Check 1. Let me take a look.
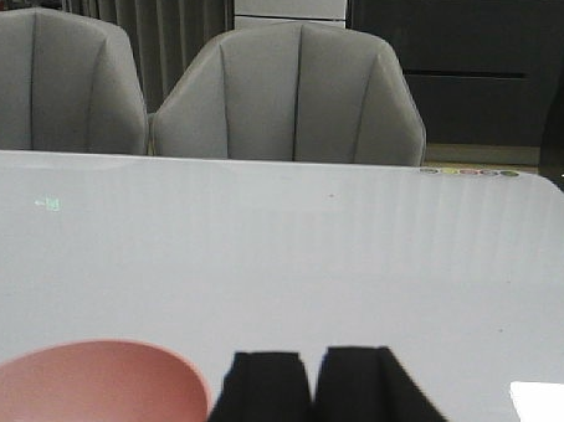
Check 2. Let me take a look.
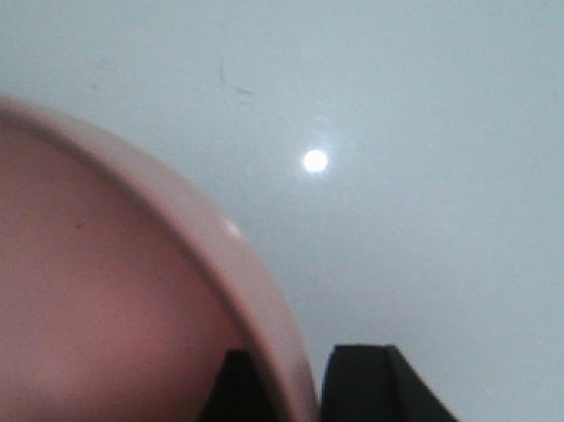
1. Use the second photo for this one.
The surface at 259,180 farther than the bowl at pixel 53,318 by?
around 19.0 centimetres
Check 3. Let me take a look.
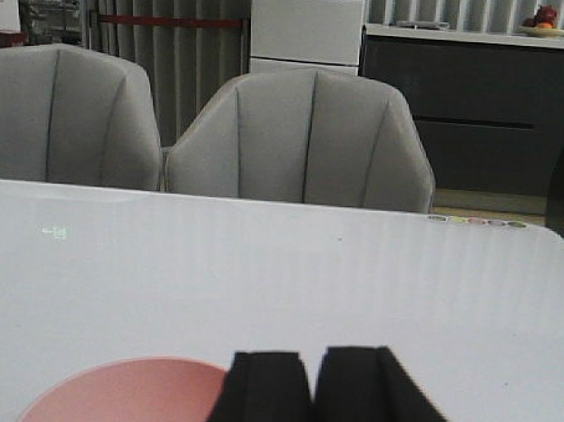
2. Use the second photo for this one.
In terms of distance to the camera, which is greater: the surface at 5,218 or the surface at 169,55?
the surface at 169,55
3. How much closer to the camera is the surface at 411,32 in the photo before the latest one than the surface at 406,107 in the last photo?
74.7 centimetres
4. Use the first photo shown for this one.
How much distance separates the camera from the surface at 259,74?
around 115.1 centimetres
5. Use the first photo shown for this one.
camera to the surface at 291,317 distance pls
around 50.1 centimetres
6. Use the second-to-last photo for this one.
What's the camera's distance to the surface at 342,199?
around 34.2 centimetres
